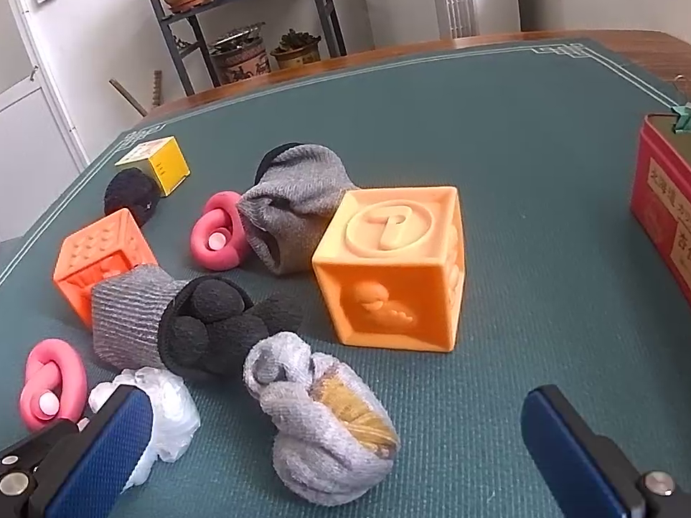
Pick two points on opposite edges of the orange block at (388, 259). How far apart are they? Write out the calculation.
Real span ≈ 7.2 cm
Edges: (388, 188), (388, 347)
Span in the image = 347 - 188 = 159 px
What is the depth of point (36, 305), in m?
0.309
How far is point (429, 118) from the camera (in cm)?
38.9
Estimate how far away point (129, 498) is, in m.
0.160
